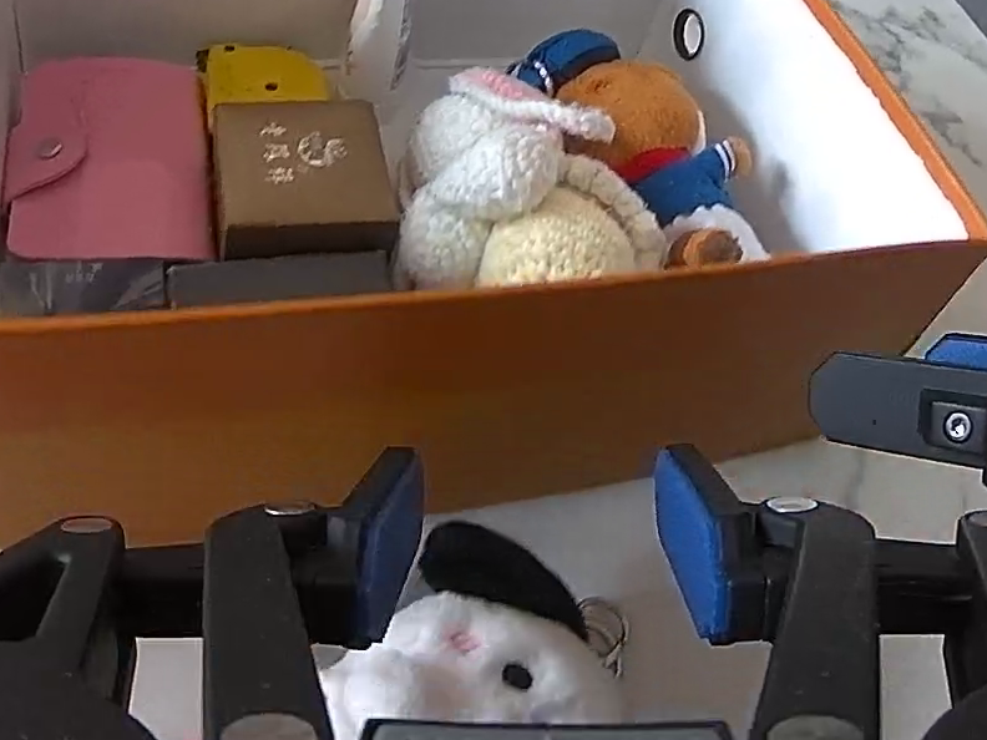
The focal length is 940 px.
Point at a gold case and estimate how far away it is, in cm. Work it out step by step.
Pixel: (299, 173)
Endpoints: (212, 182), (389, 172)
Apparent size = √((389 − 212)² + (182 − 172)²) = 177 px
Actual size ≈ 5.9 cm
Depth = focal length × actual size ÷ apparent size = 940 × 5.9 ÷ 177 = 31.3 cm
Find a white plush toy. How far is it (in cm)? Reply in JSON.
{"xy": [481, 645], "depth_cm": 19.7}
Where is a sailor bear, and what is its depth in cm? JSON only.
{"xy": [653, 136], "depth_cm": 33.6}
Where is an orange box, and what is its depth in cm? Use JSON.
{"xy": [416, 373], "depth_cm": 21.1}
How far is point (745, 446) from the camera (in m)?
0.32
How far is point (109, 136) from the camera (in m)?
0.31
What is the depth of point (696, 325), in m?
0.23
